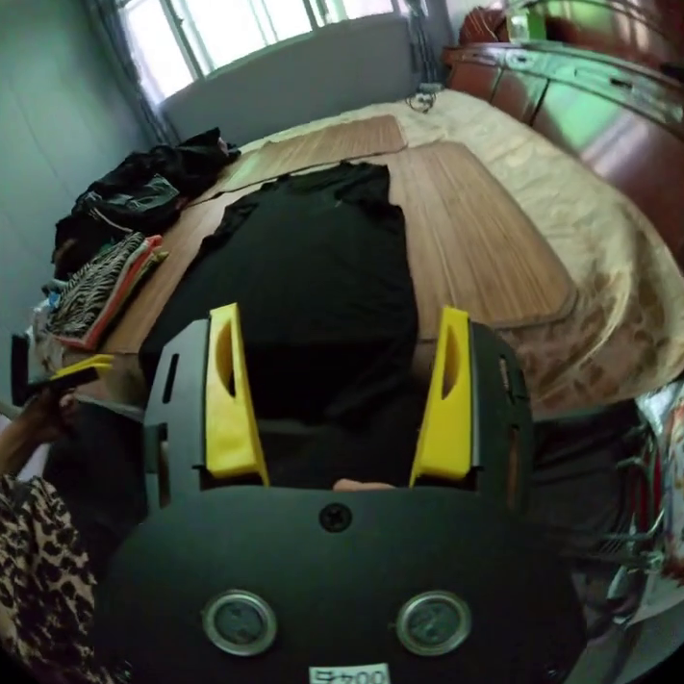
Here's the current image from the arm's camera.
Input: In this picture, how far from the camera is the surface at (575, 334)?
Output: ~31.8 centimetres
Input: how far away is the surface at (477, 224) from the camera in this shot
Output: ~49.1 centimetres
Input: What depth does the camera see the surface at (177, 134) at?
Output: ~207.1 centimetres
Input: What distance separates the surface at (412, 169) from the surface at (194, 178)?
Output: ~113.9 centimetres
